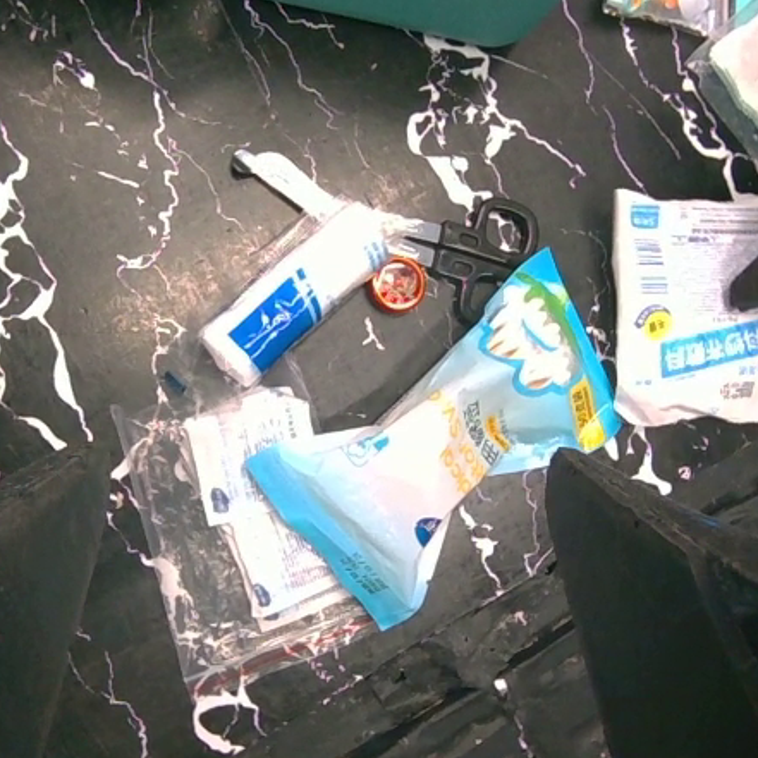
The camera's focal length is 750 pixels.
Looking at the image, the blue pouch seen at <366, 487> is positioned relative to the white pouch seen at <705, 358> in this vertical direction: down.
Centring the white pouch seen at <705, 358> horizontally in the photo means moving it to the left.
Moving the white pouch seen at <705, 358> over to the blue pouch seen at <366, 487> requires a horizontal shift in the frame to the left.
